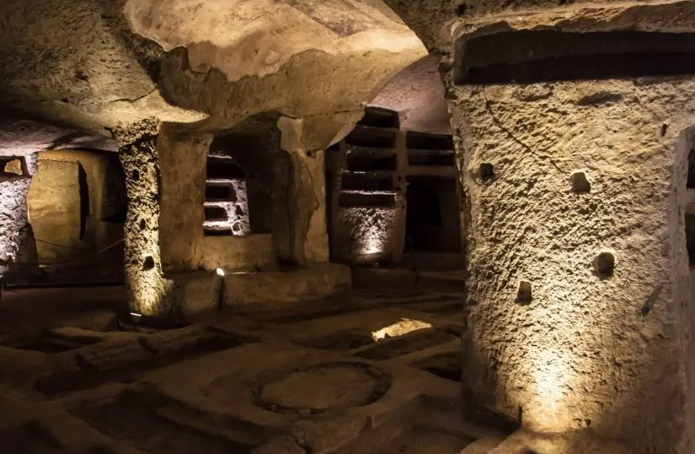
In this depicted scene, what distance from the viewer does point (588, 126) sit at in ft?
9.83

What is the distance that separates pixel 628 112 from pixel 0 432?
3.79 meters

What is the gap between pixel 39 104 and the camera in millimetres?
5869

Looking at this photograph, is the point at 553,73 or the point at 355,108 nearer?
the point at 553,73

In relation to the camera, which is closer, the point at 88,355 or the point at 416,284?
the point at 88,355

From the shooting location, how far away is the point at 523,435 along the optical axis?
3158 mm

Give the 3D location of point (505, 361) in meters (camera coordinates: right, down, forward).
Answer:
(0.89, 0.76, 3.32)

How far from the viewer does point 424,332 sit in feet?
18.9

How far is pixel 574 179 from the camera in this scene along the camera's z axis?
3067 mm

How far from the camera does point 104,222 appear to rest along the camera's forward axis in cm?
1118

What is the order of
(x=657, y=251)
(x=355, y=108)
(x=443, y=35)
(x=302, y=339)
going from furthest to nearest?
(x=355, y=108)
(x=302, y=339)
(x=443, y=35)
(x=657, y=251)

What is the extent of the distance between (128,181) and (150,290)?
1.21 metres

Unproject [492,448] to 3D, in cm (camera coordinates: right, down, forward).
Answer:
(75, 115, 305)

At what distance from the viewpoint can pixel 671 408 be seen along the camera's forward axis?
2.84 m

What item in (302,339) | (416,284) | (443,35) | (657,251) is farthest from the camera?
(416,284)

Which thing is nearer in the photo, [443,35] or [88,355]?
[443,35]

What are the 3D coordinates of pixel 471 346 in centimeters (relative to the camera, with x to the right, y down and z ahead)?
(73, 70, 346)

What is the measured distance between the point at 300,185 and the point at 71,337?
3.05 m

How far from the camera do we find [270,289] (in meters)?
6.65

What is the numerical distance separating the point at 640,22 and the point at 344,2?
2341 mm

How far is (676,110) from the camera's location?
276cm

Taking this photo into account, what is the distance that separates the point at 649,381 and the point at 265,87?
4606 mm

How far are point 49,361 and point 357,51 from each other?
12.7 ft
